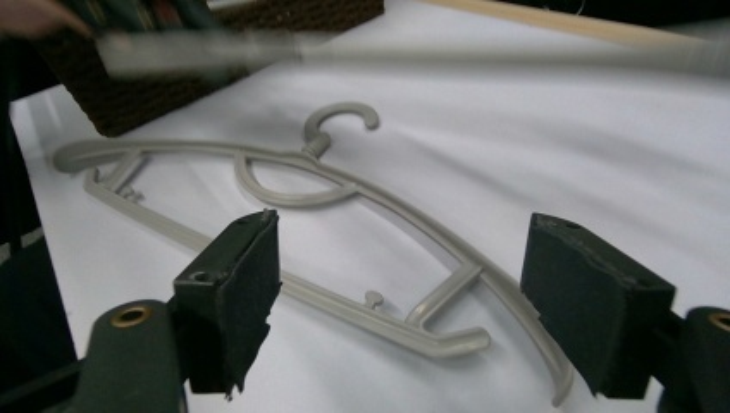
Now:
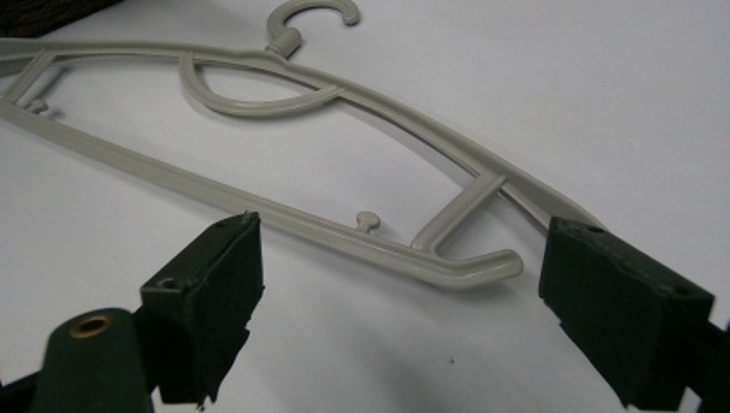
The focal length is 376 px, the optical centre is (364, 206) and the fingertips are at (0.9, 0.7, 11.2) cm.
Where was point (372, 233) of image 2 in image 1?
[377, 309]
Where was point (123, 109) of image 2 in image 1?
[189, 195]
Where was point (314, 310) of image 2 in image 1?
[330, 368]
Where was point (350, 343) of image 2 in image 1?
[356, 396]
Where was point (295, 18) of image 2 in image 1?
[327, 120]
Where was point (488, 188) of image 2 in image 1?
[469, 275]
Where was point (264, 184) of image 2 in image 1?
[295, 264]
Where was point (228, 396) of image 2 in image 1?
out of view
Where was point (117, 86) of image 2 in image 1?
[186, 176]
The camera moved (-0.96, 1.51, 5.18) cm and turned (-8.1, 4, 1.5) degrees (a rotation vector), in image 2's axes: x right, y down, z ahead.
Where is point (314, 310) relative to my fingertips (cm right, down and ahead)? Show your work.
Match in image 1: (330, 368)
Lens distortion: small
Corrected for the turn = (330, 368) rotated by (8.1, -4, -1.5) degrees = (309, 310)
Parallax in x = 309 − 314 = -5 px, too small to triangulate
Estimated depth ≈ 14.6 cm
Right of the camera = (x − centre x) × depth ÷ focal length = (314 − 364) × 14.6 ÷ 376 = -1.9 cm
Down from the camera = (y − centre y) × depth ÷ focal length = (310 − 206) × 14.6 ÷ 376 = 4.0 cm
Offset = (right, down, depth) − fingertips = (-1.9, 4.0, 14.6) − (0.9, 0.7, 11.2) = (-2.8, 3.3, 3.4) cm
If I closed now, would that point be between the fingertips? no
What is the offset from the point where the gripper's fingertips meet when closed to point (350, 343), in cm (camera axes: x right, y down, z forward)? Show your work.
Match in image 1: (356, 396)
Lens distortion: small
Corrected for the turn = (356, 396) rotated by (8.1, -4, -1.5) degrees = (335, 334)
Parallax in x = 335 − 350 = -15 px
Pixels from centre = 335 − 364 = -29 px
Depth = (focal length × move right − pixels from centre × move ahead) ÷ parallax = (376 × (-0.96) − (-29) × 5.18) ÷ (-15) = (-360.96 − (-150.22)) ÷ (-15) = -210.74 ÷ (-15) = 14.0 cm
Right of the camera = (x − centre x) × depth ÷ focal length = (350 − 364) × 14.0 ÷ 376 = -0.5 cm
Down from the camera = (y − centre y) × depth ÷ focal length = (343 − 206) × 14.0 ÷ 376 = 5.1 cm
Offset = (right, down, depth) − fingertips = (-0.5, 5.1, 14.0) − (0.9, 0.7, 11.2) = (-1.4, 4.4, 2.8) cm
If I closed now, would that point be between the fingertips? no
